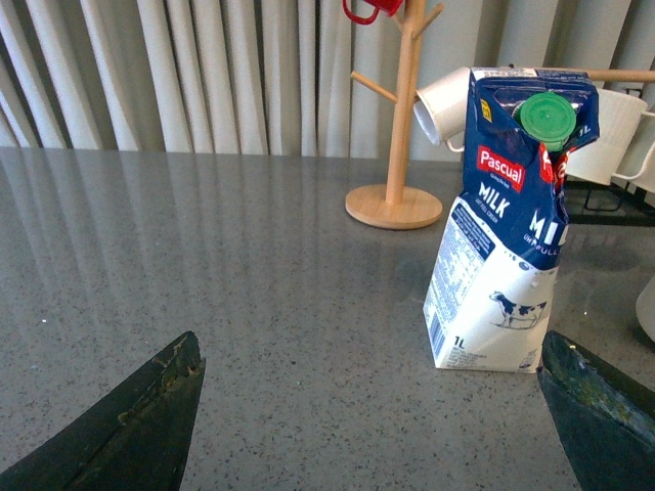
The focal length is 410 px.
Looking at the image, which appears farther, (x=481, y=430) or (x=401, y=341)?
(x=401, y=341)

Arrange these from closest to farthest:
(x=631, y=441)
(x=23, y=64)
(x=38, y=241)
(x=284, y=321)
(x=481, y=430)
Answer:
(x=631, y=441) < (x=481, y=430) < (x=284, y=321) < (x=38, y=241) < (x=23, y=64)

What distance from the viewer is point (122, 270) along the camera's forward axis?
39.5 centimetres

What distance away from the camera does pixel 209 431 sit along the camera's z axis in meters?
0.24

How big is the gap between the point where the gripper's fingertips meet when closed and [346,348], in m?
0.22

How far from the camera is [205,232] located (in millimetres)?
474

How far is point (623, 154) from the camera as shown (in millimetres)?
475

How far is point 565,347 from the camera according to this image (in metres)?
0.09

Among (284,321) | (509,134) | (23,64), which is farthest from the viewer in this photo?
(23,64)

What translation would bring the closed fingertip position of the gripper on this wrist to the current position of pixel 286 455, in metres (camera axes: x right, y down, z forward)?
(-0.033, 0.095, 0.130)

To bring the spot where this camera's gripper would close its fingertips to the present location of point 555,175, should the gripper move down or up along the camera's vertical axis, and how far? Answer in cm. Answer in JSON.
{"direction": "up", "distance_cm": 6.0}

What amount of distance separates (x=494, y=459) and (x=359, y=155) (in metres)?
0.60

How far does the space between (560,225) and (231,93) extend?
2.054 ft

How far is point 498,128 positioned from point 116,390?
0.749ft

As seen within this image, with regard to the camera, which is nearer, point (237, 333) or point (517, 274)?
point (517, 274)

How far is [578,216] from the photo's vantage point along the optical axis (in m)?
0.54

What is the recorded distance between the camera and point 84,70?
699 millimetres

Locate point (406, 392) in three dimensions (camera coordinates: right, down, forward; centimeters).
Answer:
(5.3, 9.5, 27.6)

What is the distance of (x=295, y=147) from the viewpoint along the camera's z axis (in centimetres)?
75.6

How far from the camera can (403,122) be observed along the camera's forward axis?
476 millimetres

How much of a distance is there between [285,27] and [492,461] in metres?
0.64

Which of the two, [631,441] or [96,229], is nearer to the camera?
[631,441]

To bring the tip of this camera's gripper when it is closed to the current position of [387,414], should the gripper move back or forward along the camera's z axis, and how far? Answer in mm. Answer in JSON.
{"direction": "forward", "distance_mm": 158}

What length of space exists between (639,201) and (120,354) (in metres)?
0.68

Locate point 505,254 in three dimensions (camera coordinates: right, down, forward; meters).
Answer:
(0.103, 0.001, 0.237)

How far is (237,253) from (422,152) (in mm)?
458

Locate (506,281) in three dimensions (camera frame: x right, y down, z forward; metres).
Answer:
(0.104, 0.017, 0.237)
